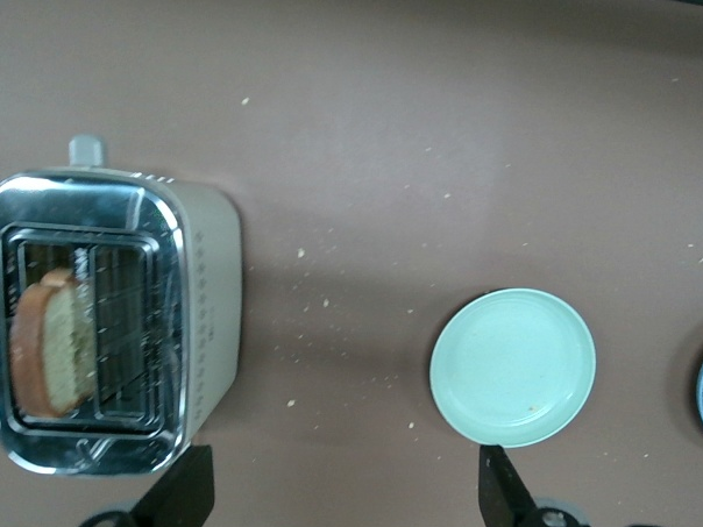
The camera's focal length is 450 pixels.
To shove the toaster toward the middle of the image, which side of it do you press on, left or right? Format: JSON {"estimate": "left"}
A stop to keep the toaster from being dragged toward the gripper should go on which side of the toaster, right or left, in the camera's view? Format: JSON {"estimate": "right"}
